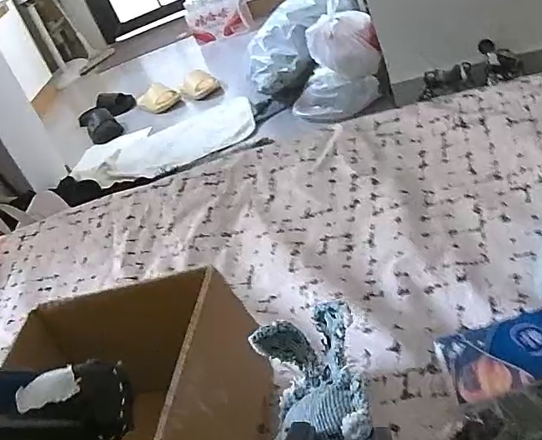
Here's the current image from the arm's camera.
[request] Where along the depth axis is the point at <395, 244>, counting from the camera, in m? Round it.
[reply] roughly 0.48 m
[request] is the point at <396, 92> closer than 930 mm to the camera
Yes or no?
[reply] no
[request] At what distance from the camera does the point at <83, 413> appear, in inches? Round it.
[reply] roughly 8 in
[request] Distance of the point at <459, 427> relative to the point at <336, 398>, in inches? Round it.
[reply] roughly 8 in
